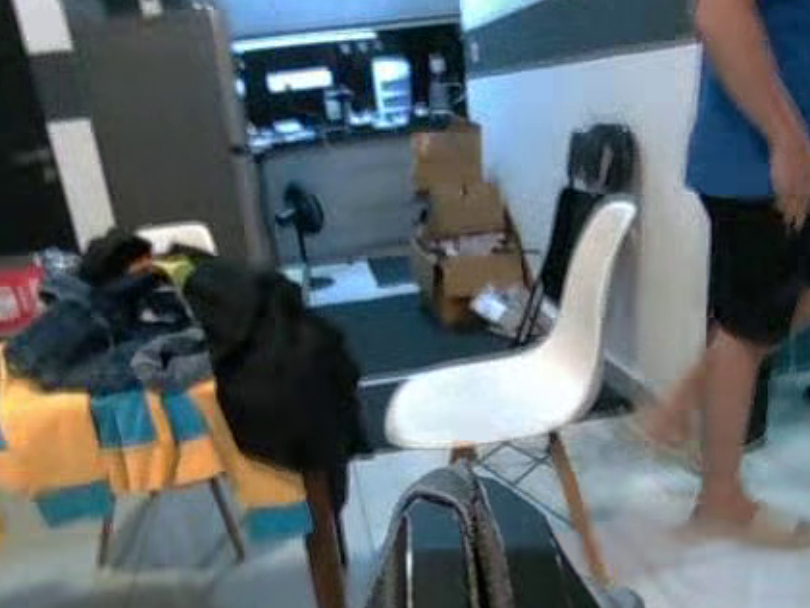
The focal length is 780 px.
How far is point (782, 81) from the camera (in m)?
1.127
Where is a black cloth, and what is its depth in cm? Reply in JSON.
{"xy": [285, 370], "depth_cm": 94.6}
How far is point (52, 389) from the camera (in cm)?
94.4
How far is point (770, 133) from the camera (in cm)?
112.9
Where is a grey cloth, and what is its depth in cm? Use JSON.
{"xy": [174, 360], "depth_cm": 93.2}
